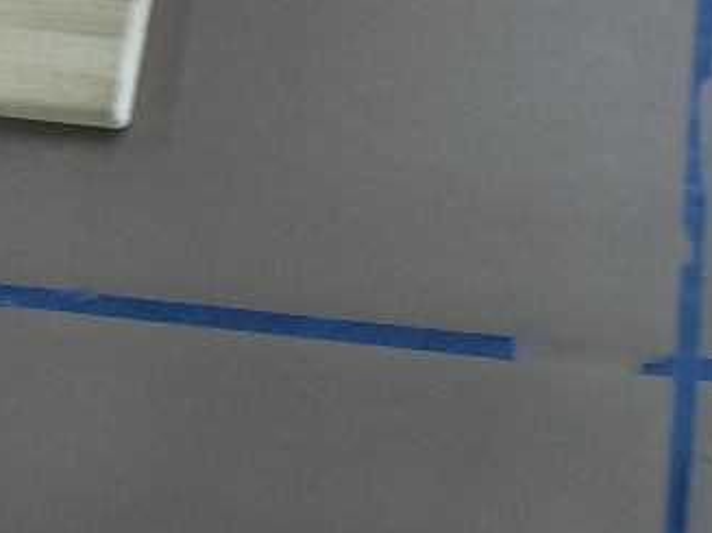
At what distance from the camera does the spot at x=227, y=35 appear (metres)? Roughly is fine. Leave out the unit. 0.47
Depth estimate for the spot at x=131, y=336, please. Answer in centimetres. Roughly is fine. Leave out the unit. 44
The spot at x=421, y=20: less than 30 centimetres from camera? No.
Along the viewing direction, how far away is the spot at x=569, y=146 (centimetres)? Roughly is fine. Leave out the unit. 45
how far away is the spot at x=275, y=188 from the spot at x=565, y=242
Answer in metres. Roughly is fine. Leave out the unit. 0.13
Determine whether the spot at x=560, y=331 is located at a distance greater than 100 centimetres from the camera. No.
